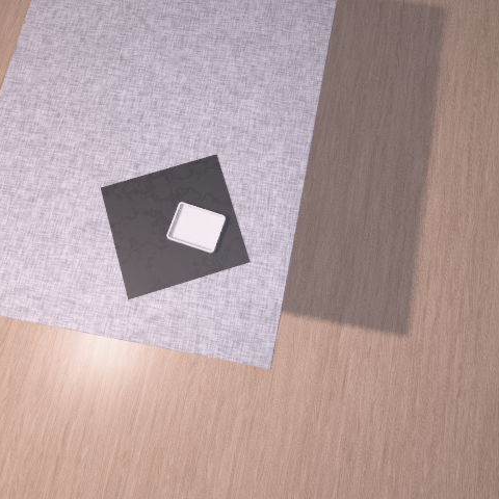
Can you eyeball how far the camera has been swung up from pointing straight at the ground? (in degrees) around 10 deg
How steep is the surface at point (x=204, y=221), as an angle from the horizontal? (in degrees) around 0 deg
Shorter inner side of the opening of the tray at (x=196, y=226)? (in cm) around 9.0 centimeters
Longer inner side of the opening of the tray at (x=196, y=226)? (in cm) around 11.5 centimeters
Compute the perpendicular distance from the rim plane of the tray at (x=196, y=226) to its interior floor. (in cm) around 1.0 centimeters
